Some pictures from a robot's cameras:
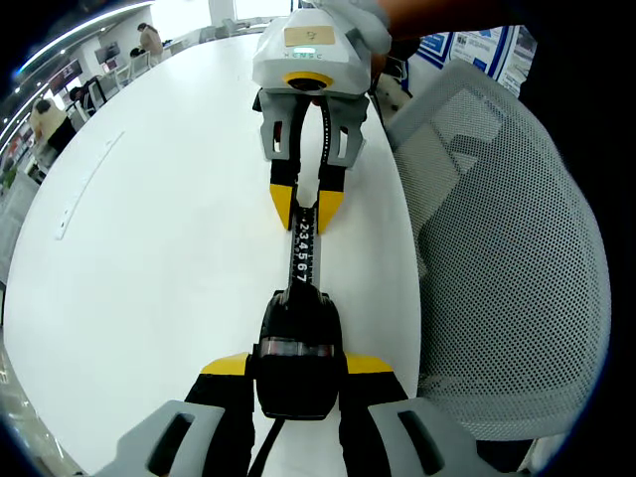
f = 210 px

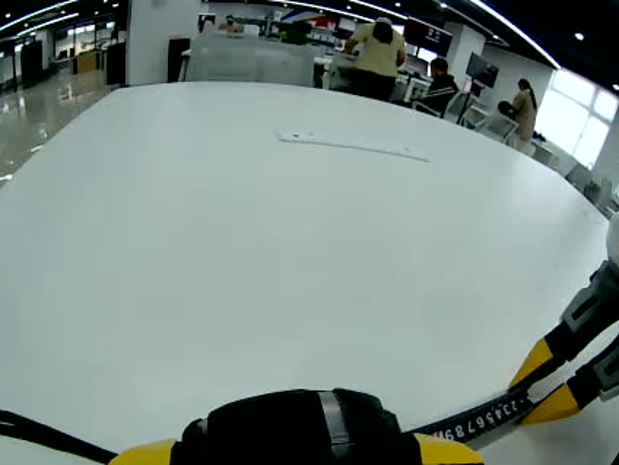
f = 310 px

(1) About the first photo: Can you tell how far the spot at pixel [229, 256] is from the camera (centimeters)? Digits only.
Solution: 20.0
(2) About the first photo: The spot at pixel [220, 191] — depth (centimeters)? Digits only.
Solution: 23.2
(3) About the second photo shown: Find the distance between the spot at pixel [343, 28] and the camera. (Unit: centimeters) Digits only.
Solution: 525.5
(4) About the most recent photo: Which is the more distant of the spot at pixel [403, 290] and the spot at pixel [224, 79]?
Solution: spot at pixel [224, 79]
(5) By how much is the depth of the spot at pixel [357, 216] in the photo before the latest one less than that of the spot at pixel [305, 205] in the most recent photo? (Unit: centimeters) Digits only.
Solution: 11.4
